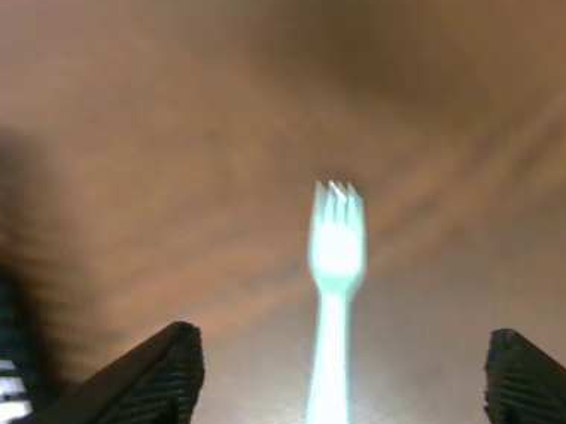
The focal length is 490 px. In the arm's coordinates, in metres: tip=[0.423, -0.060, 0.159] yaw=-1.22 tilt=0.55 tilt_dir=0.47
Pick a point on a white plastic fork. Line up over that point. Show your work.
White plastic fork: pixel (337, 234)
Going straight down, the gripper lands at: (365, 287)
Gap right in the image ≈ -0.015 m
Gap up in the image ≈ 0.028 m
Image right, in the arm's axes = (cos(yaw), sin(yaw)) = (cos(-1.22), sin(-1.22)) = (0.344, -0.939)
Image up, in the arm's axes = (-sin(yaw), cos(yaw)) = (0.939, 0.344)
Move = gap right × image right + gap up × image up = -0.015 × (0.344, -0.939) + 0.028 × (0.939, 0.344) = (0.021, 0.024) m
Target = tip + move = (0.423, -0.060) + (0.021, 0.024) = (0.444, -0.036) m
Length of the move = √(0.021² + 0.024²) = 0.032 m
Lined up before the move (within 0.02 m)? 0.032 ≥ 0.02, so no
